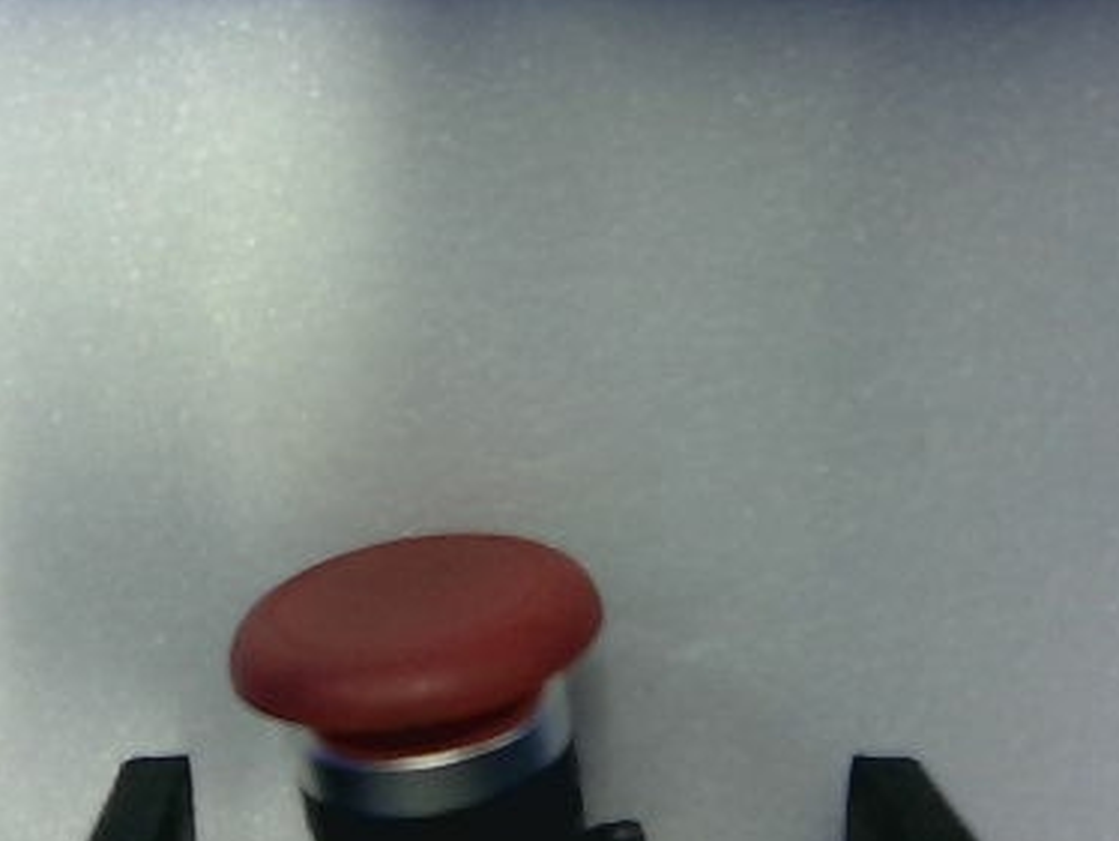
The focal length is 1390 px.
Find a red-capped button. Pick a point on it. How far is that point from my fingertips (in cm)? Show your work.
Where the fingertips would meet: pixel (537, 811), depth ≈ 16.0 cm
Red-capped button: pixel (417, 644), depth ≈ 13.2 cm
Ahead = object depth − fingertip depth = 13.2 − 16.0 = -2.8 cm
Right of the fingertips ≈ -1.4 cm
Down from the fingertips ≈ -2.6 cm
Distance = √(ahead² + right² + down²) = √((-2.8)² + (-1.4)² + (-2.6)²) = 4.1 cm
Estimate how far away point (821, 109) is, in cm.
15.6
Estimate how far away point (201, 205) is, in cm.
15.8
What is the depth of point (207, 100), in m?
0.16
